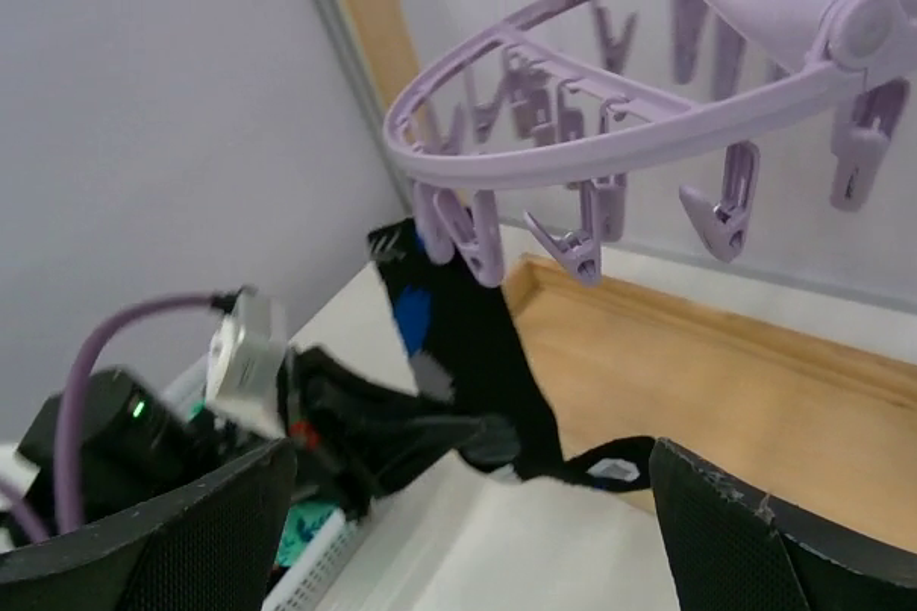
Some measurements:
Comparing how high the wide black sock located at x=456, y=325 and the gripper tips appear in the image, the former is higher.
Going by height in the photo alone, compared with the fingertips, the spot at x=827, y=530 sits lower.
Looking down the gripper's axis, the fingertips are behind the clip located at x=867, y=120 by 16 centimetres.
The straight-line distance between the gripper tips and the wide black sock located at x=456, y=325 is 23 centimetres.
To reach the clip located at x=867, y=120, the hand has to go right.
